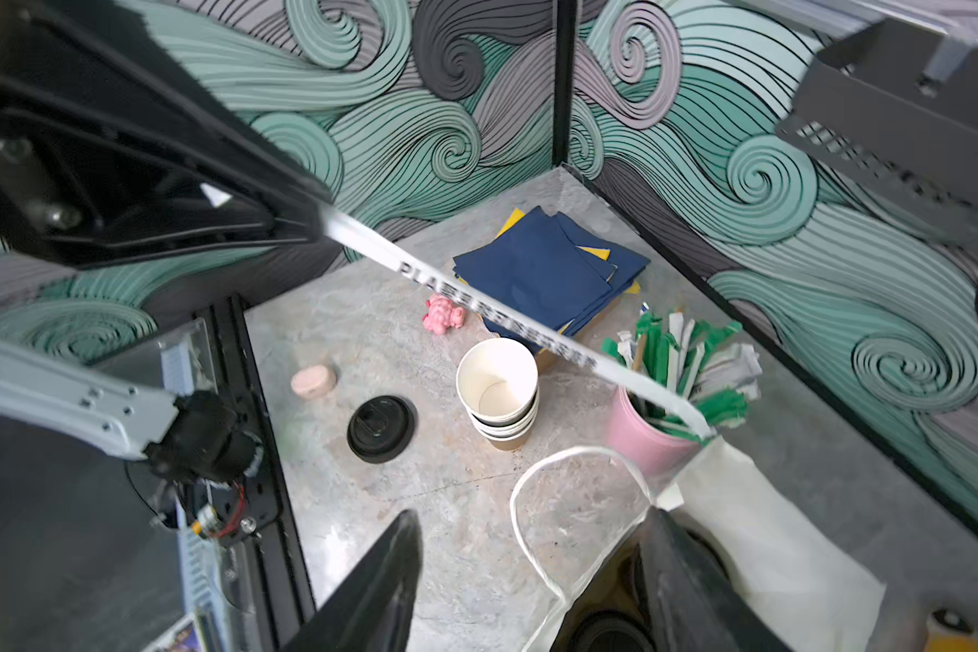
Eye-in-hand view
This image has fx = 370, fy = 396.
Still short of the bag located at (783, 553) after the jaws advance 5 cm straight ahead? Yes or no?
Yes.

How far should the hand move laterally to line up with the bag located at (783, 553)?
Right by 18.9 cm.

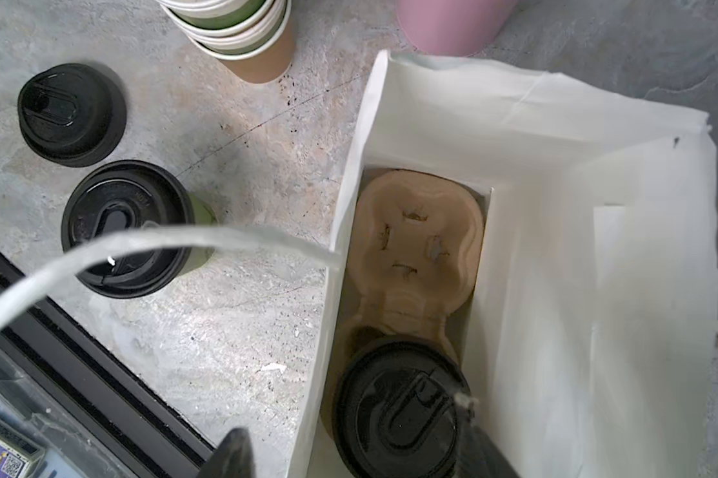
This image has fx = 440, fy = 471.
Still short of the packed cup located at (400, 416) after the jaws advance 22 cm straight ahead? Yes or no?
No.

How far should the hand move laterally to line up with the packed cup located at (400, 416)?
Right by 3.0 cm.

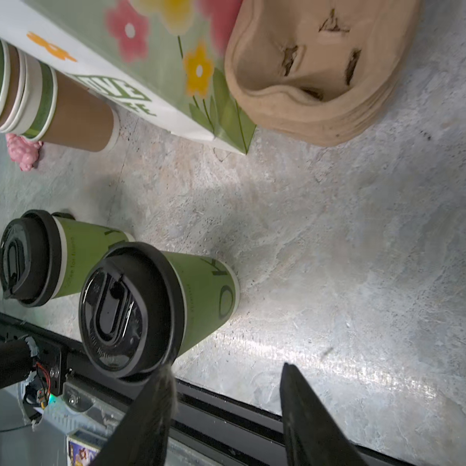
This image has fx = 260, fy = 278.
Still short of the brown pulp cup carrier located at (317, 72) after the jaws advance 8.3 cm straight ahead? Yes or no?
Yes.

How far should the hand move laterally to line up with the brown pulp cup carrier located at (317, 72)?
Right by 7.0 cm.

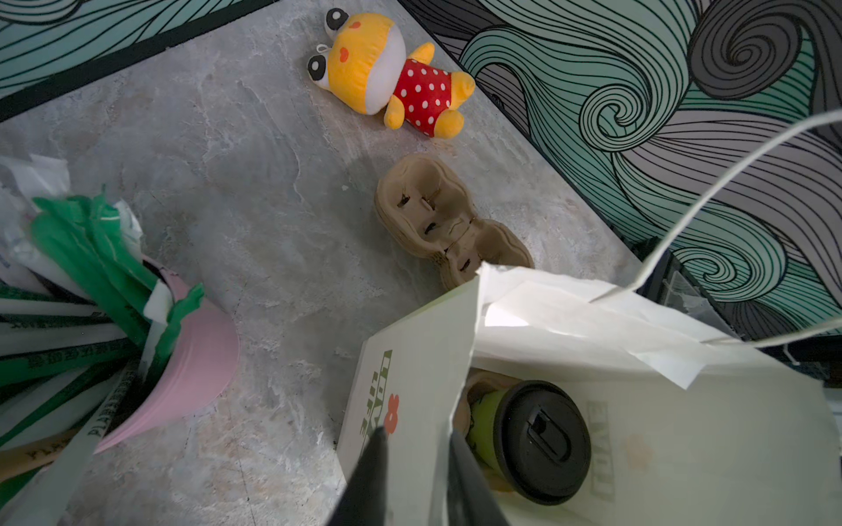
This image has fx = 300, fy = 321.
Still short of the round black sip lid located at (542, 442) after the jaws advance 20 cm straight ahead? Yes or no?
No.

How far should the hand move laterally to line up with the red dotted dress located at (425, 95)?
Right by 1.9 cm.

